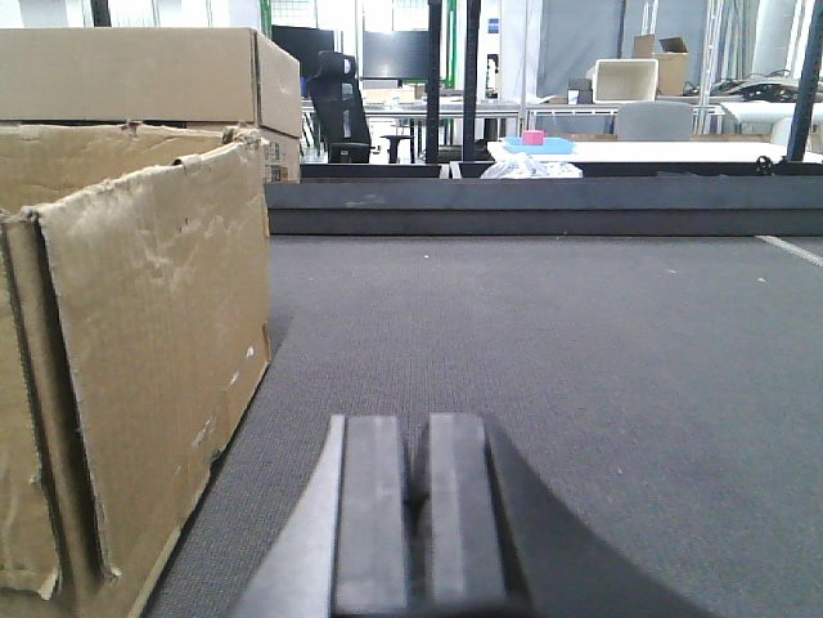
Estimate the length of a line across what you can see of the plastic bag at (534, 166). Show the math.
True size ≈ 20.7 cm
Endpoints: (493, 166), (572, 166)
Apparent size = 572 - 493 = 79 px
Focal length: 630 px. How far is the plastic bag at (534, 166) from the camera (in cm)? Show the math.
Depth = focal length × true size / apparent size = 630 × 20.7 / 79 = 165.1 cm
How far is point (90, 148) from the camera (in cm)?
47.8
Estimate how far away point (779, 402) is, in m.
0.462
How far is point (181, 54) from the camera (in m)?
0.903
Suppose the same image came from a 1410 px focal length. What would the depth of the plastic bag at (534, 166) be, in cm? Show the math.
Depth = focal length × true size / apparent size = 1410 × 20.7 / 79 = 369.5 cm
